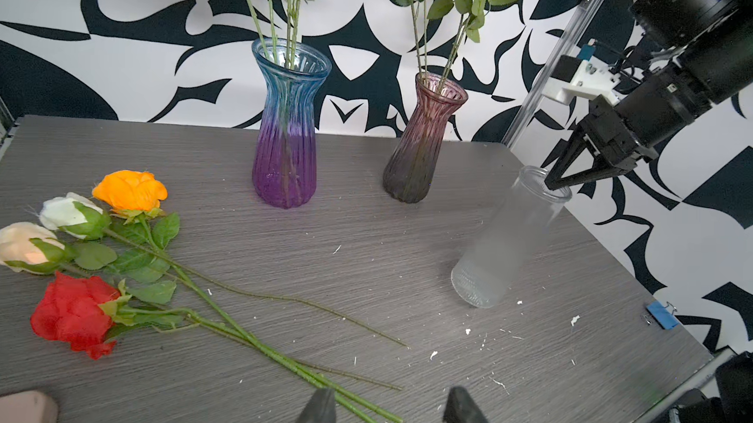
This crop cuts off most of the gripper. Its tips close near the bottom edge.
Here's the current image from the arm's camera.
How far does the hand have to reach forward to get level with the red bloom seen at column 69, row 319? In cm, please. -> Around 15.0 cm
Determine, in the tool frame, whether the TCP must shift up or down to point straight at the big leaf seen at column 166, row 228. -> Down
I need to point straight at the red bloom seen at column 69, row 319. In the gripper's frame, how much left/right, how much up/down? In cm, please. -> 29.2 cm left and 9.8 cm down
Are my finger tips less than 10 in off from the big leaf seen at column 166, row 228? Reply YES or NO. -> NO
